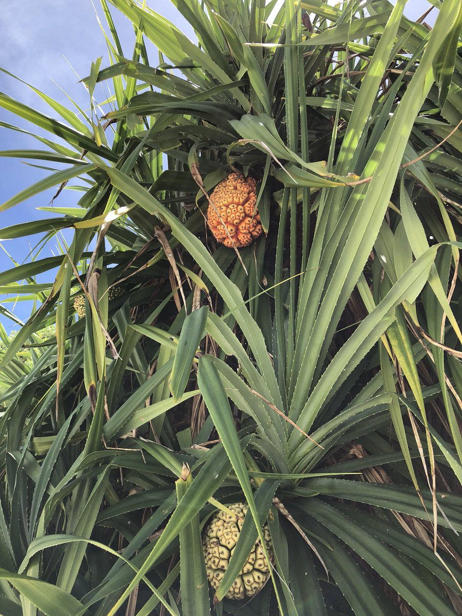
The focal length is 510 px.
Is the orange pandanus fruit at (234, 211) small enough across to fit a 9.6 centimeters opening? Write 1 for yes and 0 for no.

0

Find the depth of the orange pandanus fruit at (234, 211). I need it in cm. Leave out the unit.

129.4

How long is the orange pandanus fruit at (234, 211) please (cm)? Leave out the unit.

19.0

